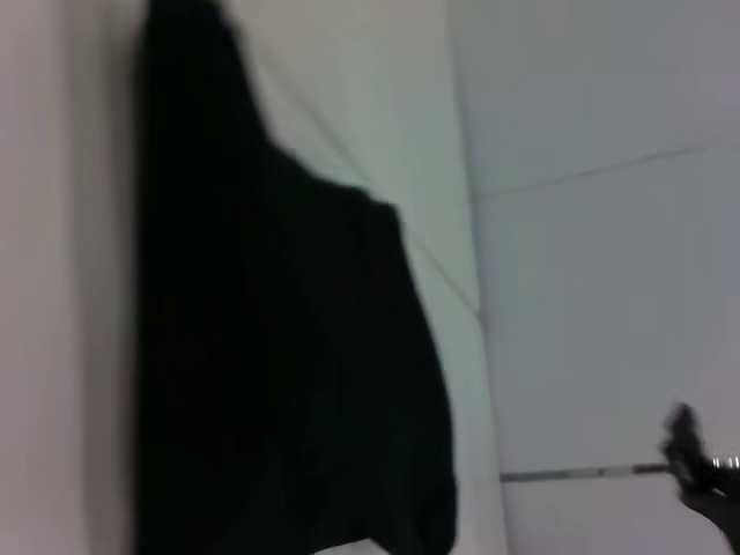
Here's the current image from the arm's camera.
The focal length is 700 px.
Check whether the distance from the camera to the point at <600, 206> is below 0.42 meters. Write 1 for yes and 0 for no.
0
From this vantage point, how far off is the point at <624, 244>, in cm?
90.5 centimeters
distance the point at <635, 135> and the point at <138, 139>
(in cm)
80.4 centimeters
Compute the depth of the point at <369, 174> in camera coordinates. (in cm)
58.0 centimeters
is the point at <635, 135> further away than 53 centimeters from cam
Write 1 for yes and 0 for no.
1
